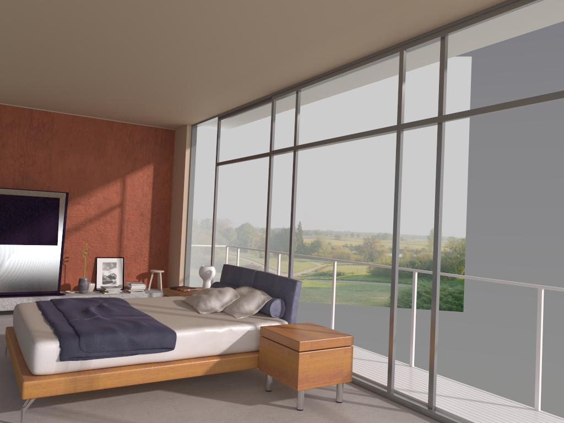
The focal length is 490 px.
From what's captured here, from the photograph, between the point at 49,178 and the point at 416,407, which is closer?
the point at 416,407

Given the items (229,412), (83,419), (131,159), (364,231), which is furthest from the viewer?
(364,231)

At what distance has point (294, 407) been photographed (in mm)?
3978

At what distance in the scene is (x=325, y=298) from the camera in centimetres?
2483

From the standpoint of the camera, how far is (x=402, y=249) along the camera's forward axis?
24.4m

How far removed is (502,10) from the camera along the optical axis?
3.54 meters

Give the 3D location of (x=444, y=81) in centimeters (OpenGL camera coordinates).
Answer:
(133, 106, -400)

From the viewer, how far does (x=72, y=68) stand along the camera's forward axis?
18.1ft

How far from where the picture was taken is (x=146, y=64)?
208 inches

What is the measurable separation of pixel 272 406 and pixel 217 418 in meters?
0.51

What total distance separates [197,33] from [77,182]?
4.64 m

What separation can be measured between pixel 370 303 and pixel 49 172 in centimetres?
1936

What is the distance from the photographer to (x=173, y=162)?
29.2 ft

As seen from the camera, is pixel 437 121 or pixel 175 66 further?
pixel 175 66

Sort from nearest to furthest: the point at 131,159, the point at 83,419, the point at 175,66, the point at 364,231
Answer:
the point at 83,419, the point at 175,66, the point at 131,159, the point at 364,231

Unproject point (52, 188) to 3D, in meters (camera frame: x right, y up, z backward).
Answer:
(-3.68, 0.38, -7.83)

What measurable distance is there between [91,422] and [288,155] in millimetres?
22327

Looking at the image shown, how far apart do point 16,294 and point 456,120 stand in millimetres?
22070

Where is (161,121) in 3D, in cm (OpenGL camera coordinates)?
(-205, 153, -828)

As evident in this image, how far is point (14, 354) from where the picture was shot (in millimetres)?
4088

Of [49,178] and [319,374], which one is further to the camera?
[49,178]

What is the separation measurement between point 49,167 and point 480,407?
6.96 m

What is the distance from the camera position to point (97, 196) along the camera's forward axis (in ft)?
26.9
